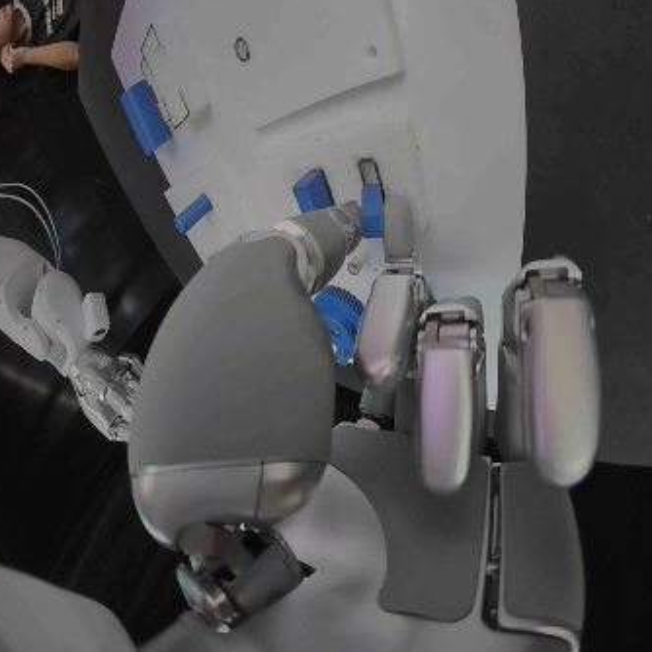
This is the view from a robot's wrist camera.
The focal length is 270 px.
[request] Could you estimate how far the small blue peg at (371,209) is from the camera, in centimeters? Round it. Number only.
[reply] 12
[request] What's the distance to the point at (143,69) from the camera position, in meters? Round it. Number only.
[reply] 0.16
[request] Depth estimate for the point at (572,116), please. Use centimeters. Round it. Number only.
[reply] 6
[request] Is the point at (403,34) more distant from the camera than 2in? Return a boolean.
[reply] True
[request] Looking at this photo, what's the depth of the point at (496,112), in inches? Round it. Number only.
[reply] 3
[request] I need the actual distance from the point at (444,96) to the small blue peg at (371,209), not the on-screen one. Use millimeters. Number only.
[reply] 53
